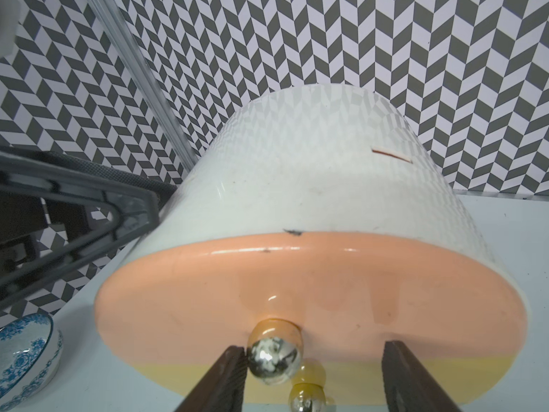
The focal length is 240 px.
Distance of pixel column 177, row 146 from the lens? 27 in
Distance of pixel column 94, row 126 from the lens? 22 in
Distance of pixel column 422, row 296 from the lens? 3 in
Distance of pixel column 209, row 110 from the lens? 23 in
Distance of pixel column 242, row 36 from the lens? 17 in
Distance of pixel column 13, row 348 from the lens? 14 in
